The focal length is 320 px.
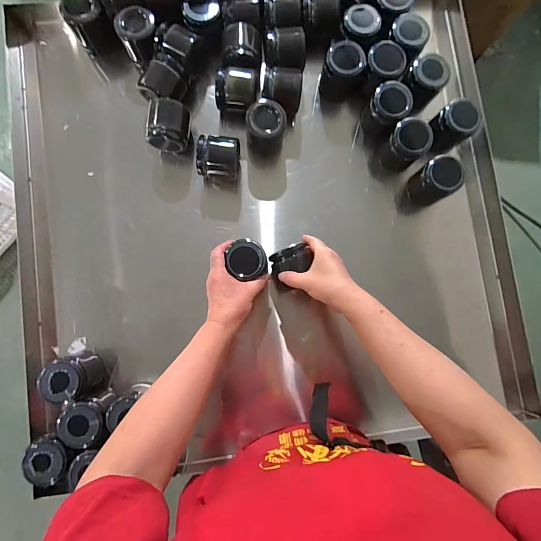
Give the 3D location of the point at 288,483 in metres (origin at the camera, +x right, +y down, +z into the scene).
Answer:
(0.014, 0.168, 0.251)

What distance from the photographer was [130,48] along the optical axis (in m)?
0.545

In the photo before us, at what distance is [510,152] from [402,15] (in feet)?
4.175

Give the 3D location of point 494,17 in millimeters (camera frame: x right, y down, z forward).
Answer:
(746, -843, 1063)

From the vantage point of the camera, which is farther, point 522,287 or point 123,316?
point 522,287

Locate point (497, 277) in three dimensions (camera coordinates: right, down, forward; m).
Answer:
(0.401, 0.013, 0.563)

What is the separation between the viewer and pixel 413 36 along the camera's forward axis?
53.2cm

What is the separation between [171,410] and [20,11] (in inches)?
28.10

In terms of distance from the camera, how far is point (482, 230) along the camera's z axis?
1.899 feet

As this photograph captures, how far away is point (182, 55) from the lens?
1.718 feet

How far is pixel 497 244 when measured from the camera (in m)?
0.558

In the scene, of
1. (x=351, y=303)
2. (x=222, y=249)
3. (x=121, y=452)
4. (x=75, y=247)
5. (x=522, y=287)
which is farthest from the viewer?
(x=522, y=287)

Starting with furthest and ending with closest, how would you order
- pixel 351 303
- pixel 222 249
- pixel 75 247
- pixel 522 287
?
pixel 522 287 → pixel 75 247 → pixel 222 249 → pixel 351 303

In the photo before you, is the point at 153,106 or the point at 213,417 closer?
the point at 153,106

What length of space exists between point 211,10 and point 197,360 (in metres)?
0.551

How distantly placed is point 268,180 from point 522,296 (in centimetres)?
147.2

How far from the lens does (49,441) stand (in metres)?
0.471

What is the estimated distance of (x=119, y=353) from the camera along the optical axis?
55.8 centimetres

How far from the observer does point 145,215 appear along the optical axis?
55.6 centimetres

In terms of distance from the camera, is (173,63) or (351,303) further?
(173,63)

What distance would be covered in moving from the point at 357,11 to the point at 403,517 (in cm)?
67.6

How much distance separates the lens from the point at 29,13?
56.1 centimetres

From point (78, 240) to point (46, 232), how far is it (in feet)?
0.262
